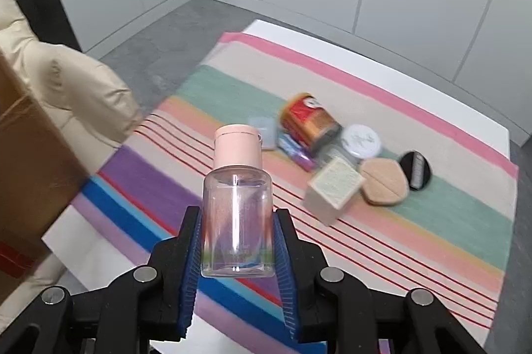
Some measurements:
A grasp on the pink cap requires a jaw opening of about 1.9 centimeters.
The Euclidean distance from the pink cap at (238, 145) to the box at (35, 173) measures 28.4 centimeters.
